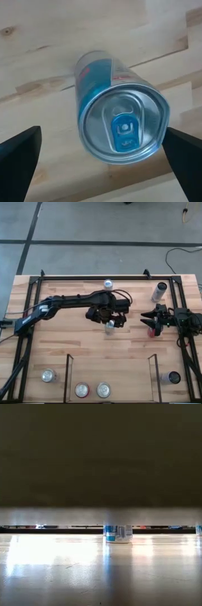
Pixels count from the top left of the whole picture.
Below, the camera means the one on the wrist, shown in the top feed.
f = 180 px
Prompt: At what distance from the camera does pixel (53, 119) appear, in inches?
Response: about 9.5 in

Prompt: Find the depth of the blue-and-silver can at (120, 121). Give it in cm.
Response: about 9.8 cm

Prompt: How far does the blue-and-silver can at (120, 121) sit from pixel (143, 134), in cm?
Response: about 1.6 cm

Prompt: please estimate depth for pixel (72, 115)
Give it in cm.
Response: about 24.4 cm

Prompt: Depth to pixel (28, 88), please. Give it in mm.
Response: about 220 mm

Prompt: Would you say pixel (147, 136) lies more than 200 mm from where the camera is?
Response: no

